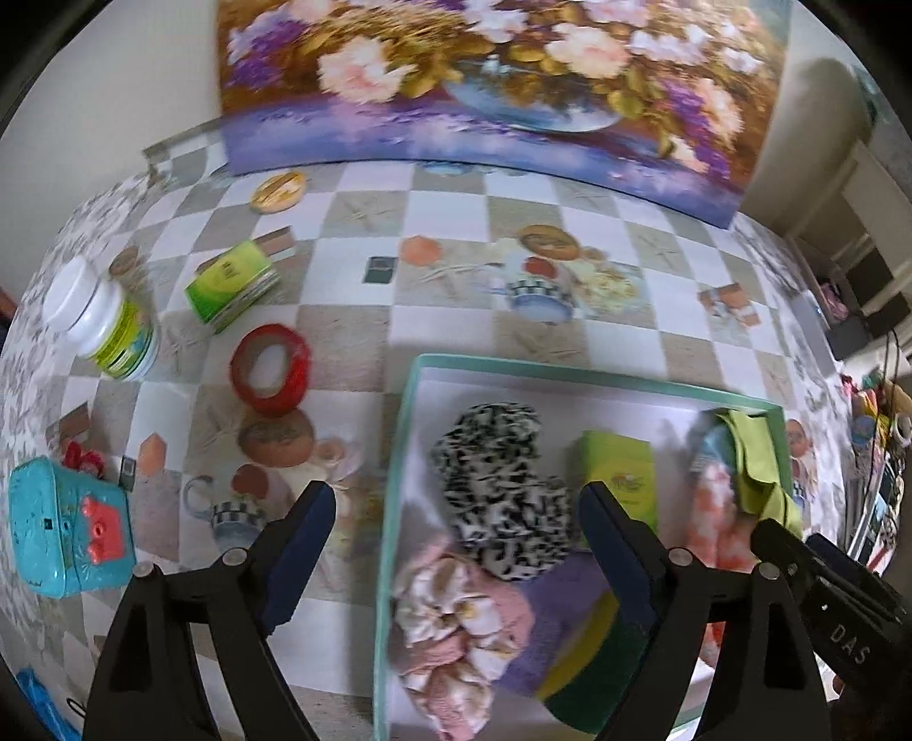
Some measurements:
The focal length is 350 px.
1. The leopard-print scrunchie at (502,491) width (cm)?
4.5 centimeters
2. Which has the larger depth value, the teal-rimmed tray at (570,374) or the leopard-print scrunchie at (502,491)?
the teal-rimmed tray
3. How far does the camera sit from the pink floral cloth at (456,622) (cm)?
13.2 centimeters
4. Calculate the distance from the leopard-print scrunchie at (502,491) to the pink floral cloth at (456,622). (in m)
0.065 meters
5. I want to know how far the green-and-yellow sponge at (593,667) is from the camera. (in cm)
12.6 centimeters
